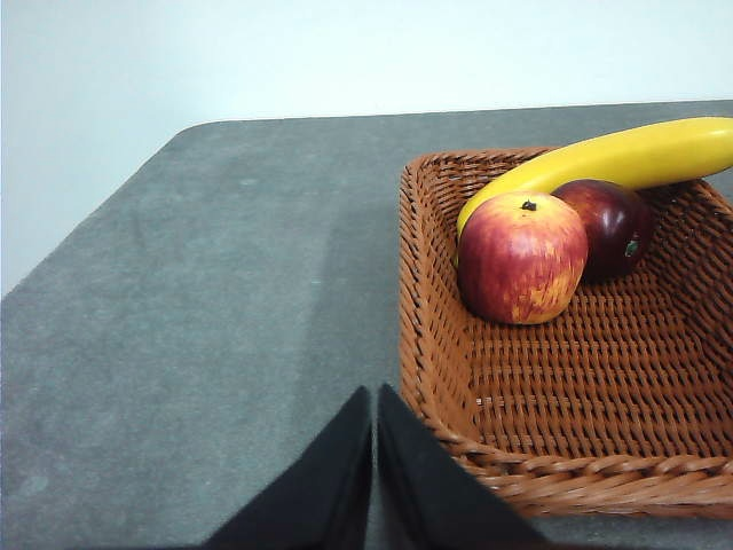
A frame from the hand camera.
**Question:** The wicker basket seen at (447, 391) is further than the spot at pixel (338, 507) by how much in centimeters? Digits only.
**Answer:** 14.6

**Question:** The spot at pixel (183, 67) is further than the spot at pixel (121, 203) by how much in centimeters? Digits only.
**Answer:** 16.4

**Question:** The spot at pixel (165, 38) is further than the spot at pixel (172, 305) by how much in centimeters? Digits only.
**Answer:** 28.9

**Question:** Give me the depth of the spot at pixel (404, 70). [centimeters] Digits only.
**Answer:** 66.1

